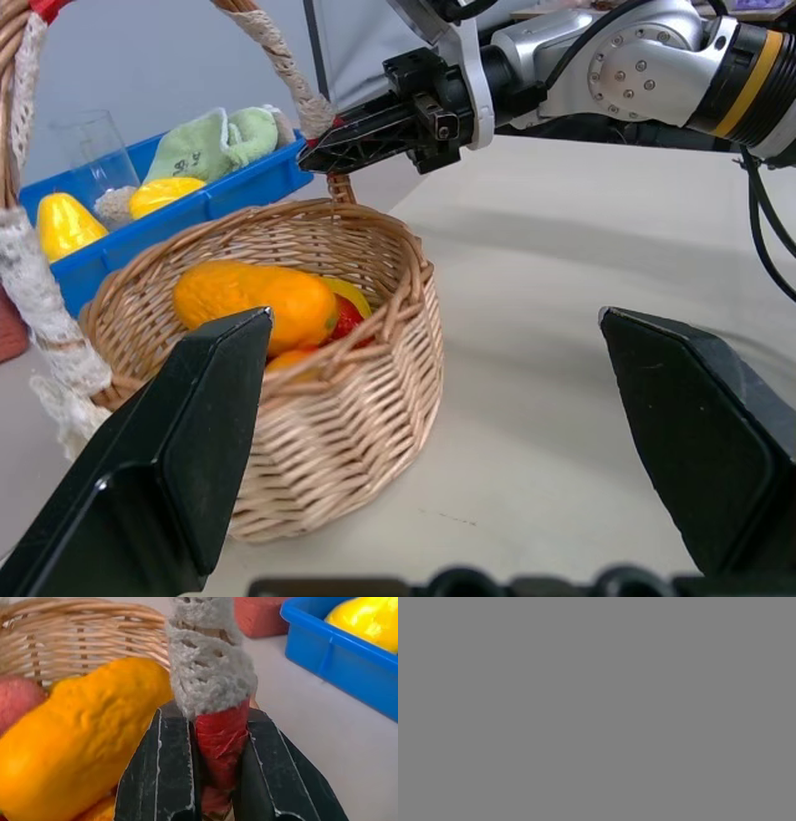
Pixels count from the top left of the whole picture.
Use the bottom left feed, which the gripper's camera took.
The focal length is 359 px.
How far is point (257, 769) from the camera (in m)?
0.066
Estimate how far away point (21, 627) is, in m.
0.219
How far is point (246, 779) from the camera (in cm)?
7.1
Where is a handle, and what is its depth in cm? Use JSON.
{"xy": [221, 736], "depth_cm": 7.1}
